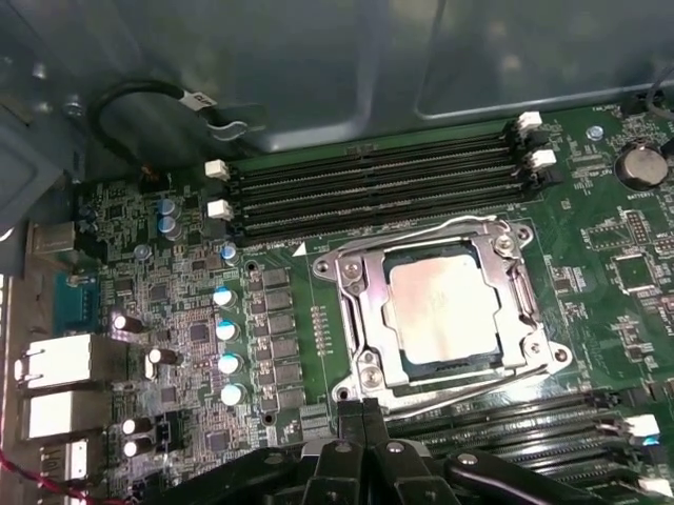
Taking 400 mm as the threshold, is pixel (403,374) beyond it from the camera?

no

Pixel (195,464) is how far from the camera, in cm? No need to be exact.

17

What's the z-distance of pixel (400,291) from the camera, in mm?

180

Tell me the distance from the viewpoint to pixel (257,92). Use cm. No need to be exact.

17

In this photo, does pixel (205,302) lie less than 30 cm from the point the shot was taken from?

yes

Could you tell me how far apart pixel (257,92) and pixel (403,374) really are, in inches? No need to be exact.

5

